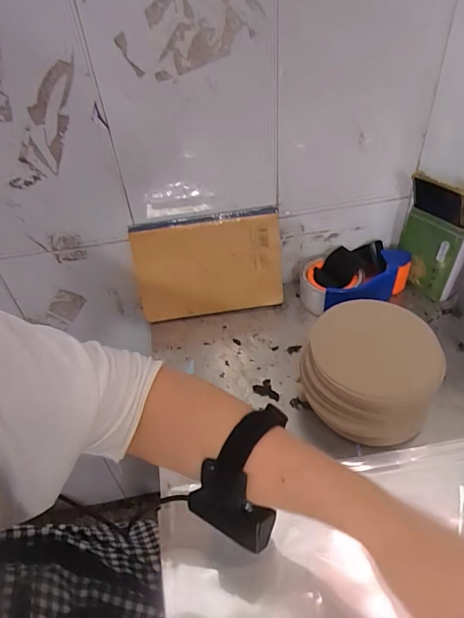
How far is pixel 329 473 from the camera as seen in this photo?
0.287 m

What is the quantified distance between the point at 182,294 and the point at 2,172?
27.7cm

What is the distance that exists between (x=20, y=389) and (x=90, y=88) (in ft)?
1.177

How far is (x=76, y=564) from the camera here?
0.423m

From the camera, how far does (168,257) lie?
0.615 m

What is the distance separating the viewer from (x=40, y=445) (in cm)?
29.2

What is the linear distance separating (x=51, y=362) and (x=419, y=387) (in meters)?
0.348

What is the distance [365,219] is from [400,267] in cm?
9.0

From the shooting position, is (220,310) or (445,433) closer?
(445,433)

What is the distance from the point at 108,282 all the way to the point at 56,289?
0.251 feet

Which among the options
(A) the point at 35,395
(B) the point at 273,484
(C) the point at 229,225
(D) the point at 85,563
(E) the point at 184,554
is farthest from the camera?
(C) the point at 229,225

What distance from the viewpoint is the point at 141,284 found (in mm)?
628

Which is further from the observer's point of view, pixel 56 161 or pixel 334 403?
pixel 56 161

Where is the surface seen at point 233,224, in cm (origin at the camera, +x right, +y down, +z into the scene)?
(0.1, -11.8, 60.0)

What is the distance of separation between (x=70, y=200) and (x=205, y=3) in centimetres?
27.7

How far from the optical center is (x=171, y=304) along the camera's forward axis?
0.640m

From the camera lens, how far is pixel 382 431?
0.452 m

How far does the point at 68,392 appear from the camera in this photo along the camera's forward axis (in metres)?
0.291

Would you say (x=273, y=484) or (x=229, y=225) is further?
(x=229, y=225)

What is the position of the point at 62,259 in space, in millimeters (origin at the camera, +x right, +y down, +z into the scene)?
(-242, -70, 614)

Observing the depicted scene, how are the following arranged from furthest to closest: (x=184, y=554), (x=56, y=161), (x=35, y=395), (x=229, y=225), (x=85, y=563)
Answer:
(x=229, y=225) > (x=56, y=161) > (x=184, y=554) > (x=85, y=563) > (x=35, y=395)

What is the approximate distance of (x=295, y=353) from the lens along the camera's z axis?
1.955ft

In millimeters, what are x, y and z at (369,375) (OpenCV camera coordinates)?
(143, 69, 447)
